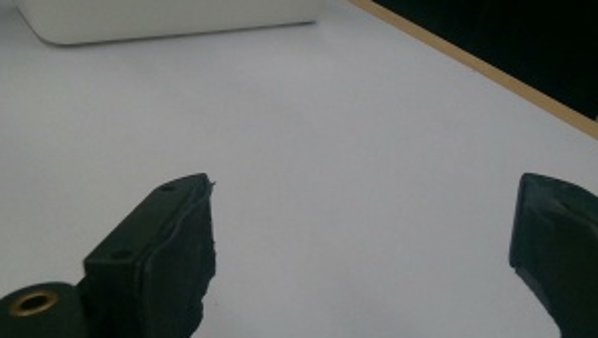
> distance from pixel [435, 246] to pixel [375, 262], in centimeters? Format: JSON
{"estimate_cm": 4.0}
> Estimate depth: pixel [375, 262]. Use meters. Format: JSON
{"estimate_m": 0.222}
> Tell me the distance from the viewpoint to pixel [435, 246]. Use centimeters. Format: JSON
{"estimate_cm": 23.8}
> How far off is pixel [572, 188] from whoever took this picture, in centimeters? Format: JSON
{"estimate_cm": 8.5}
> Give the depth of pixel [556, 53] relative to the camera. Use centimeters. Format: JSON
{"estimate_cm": 162.9}
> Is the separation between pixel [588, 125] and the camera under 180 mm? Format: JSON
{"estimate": false}
